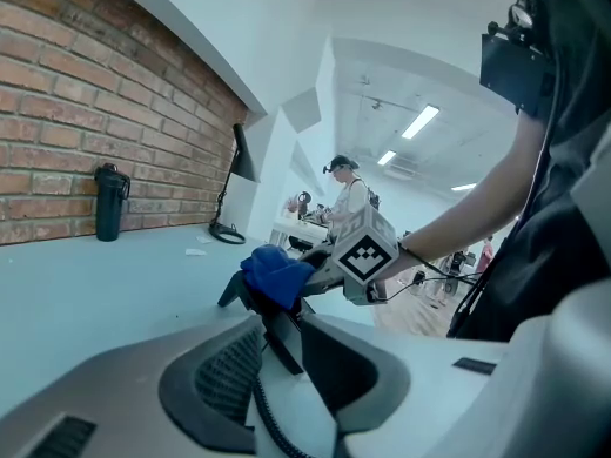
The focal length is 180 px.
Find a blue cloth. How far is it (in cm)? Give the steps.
Pixel: (275, 275)
Edge pixels: (249, 257), (301, 288)
Size in pixels = sqrt((301 - 249)^2 + (288 - 257)^2) = 61 px
True size ≈ 10.6 cm
Distance from the camera = focal length * true size / size in pixels = 180 * 10.6 / 61 = 31.3 cm
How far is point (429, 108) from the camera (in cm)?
191.1
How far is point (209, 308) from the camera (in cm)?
31.7
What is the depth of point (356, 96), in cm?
263.0
